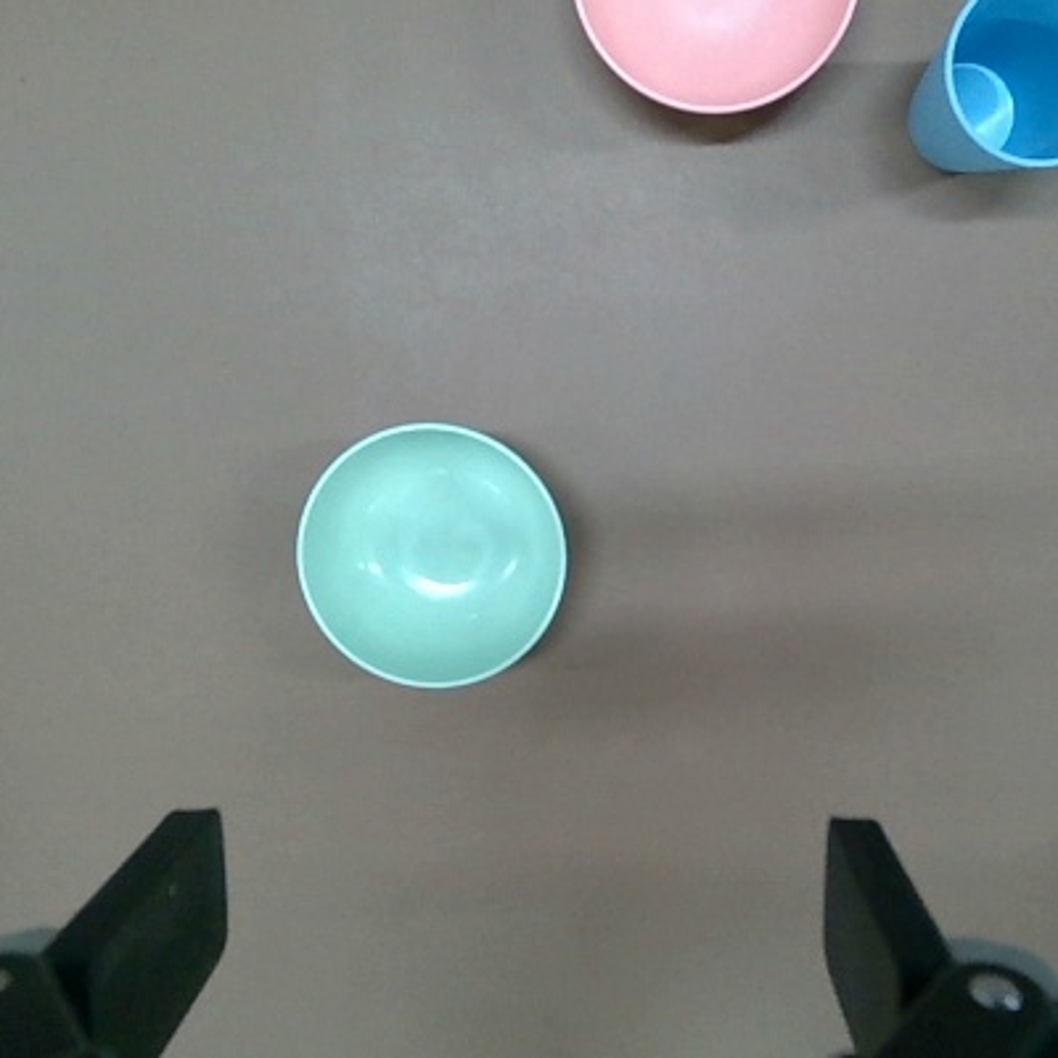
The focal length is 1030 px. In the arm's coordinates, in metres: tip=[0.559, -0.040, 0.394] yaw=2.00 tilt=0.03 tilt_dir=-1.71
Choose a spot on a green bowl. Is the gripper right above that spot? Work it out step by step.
Green bowl: pixel (432, 535)
Spot straight below the gripper: (591, 501)
Gap right in the image ≈ -0.087 m
Gap up in the image ≈ -0.017 m
Image right, in the arm's axes = (cos(yaw), sin(yaw)) = (cos(2.00), sin(2.00)) = (-0.416, 0.909)
Image up, in the arm's axes = (-sin(yaw), cos(yaw)) = (-0.909, -0.416)
Move = gap right · image right + gap up · image up = -0.087 · (-0.416, 0.909) + (-0.017) · (-0.909, -0.416) = (0.052, -0.072) m
Target = tip + move = (0.559, -0.040) + (0.052, -0.072) = (0.611, -0.112) m
Distance to move = √(0.052² + (-0.072)²) = 0.089 m
Lined up (within 0.02 m)? 0.089 ≥ 0.02, so no
